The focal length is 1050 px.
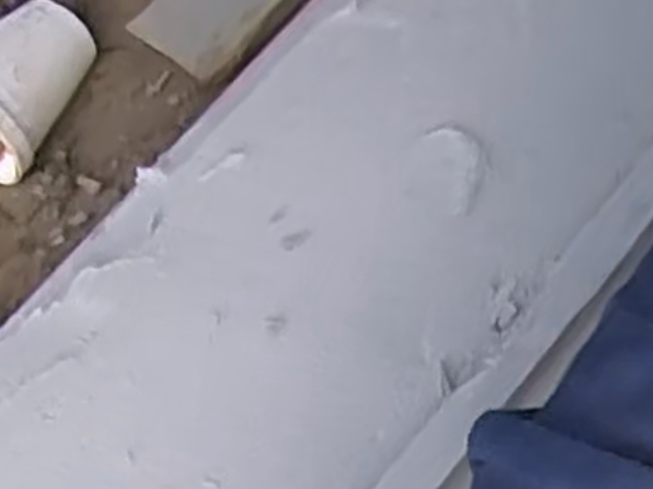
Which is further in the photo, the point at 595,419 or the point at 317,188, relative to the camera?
the point at 317,188

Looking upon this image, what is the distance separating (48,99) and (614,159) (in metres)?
0.338

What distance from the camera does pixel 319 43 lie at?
488mm

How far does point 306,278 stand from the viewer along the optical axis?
0.439 meters

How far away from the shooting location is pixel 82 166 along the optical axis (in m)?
0.625

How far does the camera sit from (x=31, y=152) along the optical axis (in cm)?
61.3

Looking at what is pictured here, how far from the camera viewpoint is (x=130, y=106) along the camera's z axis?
0.639 meters

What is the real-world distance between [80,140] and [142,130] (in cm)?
3.9

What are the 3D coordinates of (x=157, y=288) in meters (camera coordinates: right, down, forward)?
(-0.070, 0.019, 0.447)

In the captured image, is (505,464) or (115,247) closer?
(505,464)

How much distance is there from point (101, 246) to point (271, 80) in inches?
4.17

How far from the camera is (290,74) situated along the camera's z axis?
0.482m

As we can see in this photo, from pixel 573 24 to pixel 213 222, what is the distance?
183 millimetres

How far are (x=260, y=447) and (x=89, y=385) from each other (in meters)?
0.076

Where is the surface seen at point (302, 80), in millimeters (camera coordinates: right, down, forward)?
(-10, -73, 478)

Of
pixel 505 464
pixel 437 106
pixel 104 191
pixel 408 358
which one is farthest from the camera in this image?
pixel 104 191

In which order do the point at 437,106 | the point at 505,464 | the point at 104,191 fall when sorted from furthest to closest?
the point at 104,191 > the point at 437,106 > the point at 505,464

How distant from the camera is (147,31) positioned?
24.74 inches

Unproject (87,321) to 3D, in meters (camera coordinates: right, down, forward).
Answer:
(-0.098, 0.032, 0.445)

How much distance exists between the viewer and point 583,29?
1.527 ft

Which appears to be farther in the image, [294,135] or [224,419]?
[294,135]

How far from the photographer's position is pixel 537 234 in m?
0.429

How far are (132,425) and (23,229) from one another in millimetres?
218
